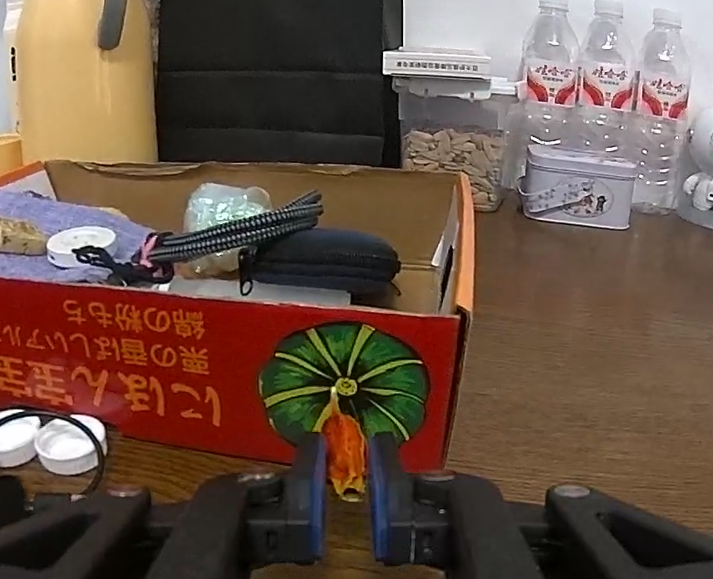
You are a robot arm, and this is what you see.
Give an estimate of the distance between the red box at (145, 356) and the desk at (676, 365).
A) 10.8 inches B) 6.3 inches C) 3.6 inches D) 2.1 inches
A
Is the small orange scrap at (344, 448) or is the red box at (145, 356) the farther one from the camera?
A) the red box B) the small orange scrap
A
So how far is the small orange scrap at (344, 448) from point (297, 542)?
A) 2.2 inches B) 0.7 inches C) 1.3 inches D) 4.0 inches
A
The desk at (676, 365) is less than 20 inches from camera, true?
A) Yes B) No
A
